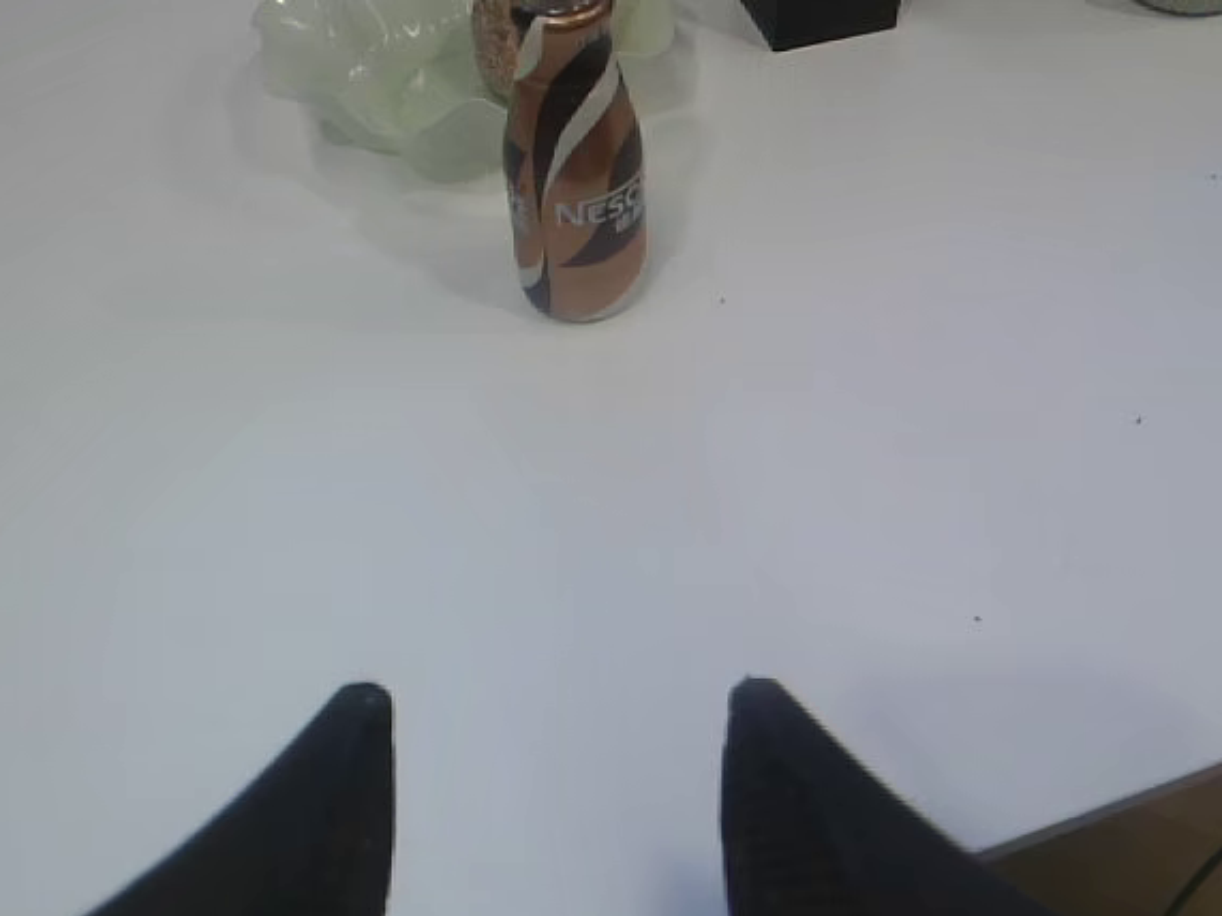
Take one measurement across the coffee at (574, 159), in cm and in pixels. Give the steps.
Actual size ≈ 5.5 cm
Edges: (503, 164), (642, 156)
Size in pixels = √((642 − 503)² + (164 − 156)²) = 139 px
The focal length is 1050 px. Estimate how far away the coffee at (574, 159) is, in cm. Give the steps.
Distance = focal length × actual size ÷ size in pixels = 1050 × 5.5 ÷ 139 = 41.5 cm
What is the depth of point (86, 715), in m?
0.378
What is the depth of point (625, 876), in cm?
33.0
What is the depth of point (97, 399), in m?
0.472
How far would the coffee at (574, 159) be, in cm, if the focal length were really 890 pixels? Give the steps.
Distance = focal length × actual size ÷ size in pixels = 890 × 5.5 ÷ 139 = 35.2 cm
